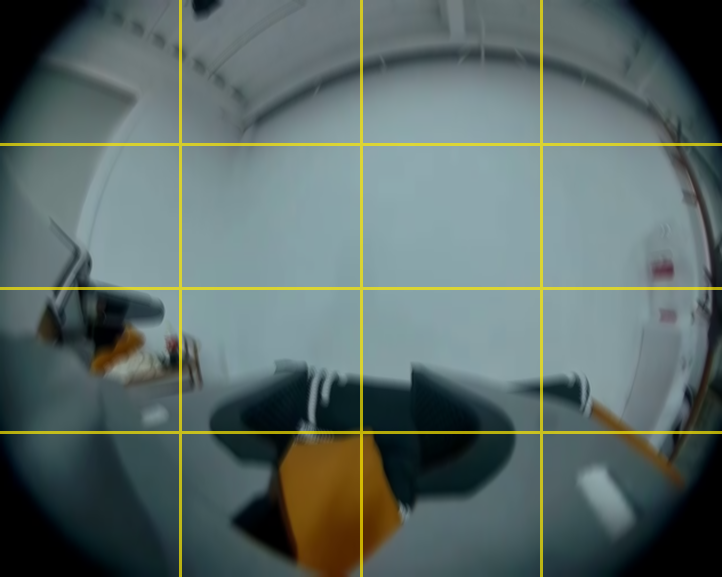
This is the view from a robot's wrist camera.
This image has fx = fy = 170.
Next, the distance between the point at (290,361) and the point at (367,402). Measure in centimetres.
Roughly 48.6 centimeters.
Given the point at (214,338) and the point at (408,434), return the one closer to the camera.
The point at (408,434).
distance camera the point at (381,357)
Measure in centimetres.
Roughly 72.5 centimeters.
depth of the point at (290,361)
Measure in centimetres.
Roughly 89.4 centimeters.
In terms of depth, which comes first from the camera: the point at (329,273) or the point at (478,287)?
The point at (478,287).
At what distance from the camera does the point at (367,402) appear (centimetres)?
Roughly 66.9 centimeters.
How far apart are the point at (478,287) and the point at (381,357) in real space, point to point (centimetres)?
Roughly 49.4 centimeters.
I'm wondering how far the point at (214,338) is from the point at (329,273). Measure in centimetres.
Roughly 109.5 centimeters.
